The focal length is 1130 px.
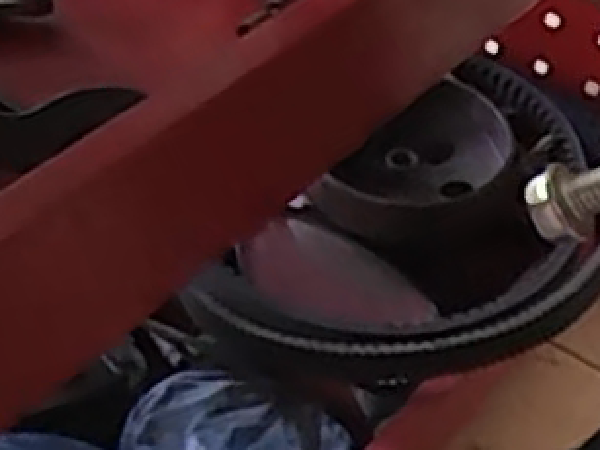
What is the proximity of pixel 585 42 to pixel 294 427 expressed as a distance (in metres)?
0.33

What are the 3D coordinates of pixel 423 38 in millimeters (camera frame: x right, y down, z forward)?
(39, -59, 361)

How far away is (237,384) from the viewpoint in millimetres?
606

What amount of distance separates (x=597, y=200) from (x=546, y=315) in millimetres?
398

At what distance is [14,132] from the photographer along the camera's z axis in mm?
304

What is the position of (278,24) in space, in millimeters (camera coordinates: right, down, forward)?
(-6, -55, 312)

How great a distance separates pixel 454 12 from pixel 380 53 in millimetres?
43

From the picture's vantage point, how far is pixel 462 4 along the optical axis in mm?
373

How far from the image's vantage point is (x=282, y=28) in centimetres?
31.0

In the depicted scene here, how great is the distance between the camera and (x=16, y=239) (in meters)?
0.23

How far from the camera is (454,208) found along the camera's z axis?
0.66m

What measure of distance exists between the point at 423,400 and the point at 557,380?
195 mm

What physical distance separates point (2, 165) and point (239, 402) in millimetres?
314

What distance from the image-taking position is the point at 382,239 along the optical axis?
64.9 cm

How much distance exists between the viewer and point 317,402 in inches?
24.58

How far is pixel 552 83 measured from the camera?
754mm

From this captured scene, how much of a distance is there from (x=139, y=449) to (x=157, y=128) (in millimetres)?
310

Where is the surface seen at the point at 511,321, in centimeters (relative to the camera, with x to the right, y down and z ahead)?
(10.8, 4.9, 59.1)
